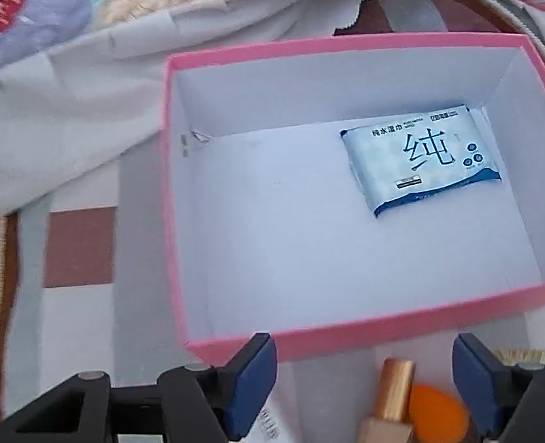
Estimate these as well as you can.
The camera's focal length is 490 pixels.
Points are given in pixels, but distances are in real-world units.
Point [90, 333] and point [88, 225] are 9.2 centimeters apart.
Of point [88, 225] and point [192, 67], the more distant from the viewpoint is point [88, 225].
In camera coordinates, point [279, 301] has a depth of 36.2 centimeters.
